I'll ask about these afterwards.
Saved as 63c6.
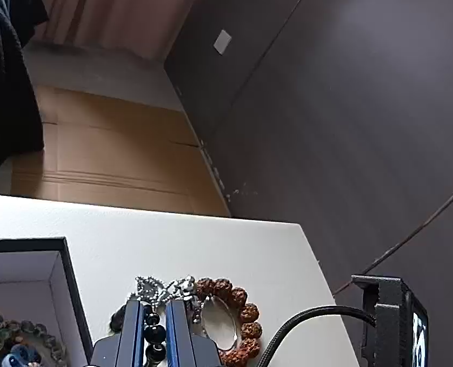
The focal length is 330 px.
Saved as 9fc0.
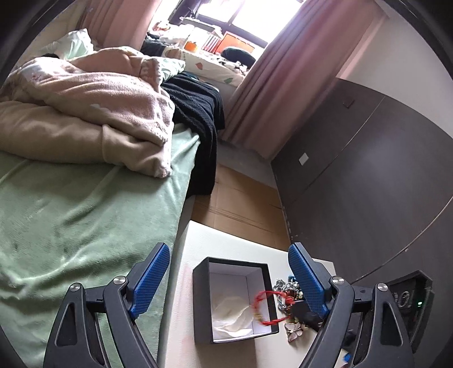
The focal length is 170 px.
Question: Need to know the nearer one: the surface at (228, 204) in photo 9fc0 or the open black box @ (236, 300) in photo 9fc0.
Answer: The open black box @ (236, 300) in photo 9fc0.

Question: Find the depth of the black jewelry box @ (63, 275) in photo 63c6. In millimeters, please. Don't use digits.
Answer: One hundred seventy-nine millimetres.

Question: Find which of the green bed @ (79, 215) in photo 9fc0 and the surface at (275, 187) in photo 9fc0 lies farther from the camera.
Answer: The surface at (275, 187) in photo 9fc0.

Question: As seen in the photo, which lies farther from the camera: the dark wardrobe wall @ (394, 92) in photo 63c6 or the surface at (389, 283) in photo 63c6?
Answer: The dark wardrobe wall @ (394, 92) in photo 63c6.

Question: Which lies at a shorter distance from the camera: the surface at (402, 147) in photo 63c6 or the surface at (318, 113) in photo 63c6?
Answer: The surface at (402, 147) in photo 63c6.

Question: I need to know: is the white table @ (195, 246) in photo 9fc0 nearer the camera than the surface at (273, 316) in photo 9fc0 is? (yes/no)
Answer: No.

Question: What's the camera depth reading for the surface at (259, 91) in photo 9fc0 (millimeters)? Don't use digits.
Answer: One thousand two hundred twenty-four millimetres.

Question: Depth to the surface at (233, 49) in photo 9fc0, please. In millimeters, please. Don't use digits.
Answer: One thousand two hundred thirteen millimetres.

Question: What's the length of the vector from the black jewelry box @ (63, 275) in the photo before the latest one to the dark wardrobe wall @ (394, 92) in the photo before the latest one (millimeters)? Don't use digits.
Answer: Seven hundred sixty-three millimetres.

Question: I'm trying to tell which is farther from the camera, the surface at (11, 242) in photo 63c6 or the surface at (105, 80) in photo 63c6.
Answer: The surface at (105, 80) in photo 63c6.

